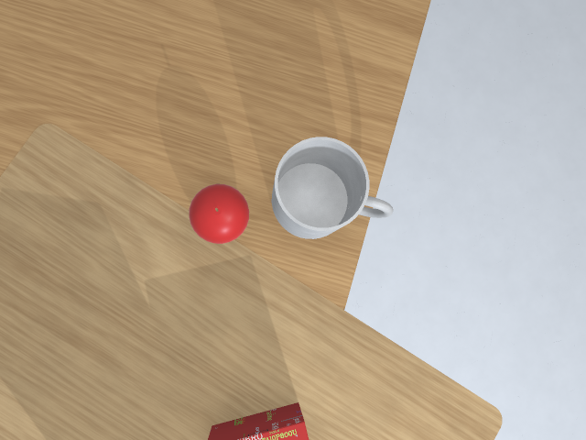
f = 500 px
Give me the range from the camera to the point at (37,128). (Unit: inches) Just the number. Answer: 22.2
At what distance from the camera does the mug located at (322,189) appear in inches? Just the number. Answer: 22.6
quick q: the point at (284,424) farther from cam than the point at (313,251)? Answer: No.
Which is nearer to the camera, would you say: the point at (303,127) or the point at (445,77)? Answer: point at (303,127)
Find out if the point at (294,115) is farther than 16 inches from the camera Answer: Yes.
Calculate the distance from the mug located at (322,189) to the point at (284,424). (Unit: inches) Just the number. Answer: 10.0
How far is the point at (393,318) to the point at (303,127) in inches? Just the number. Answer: 29.0
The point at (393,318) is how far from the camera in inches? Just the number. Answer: 47.1
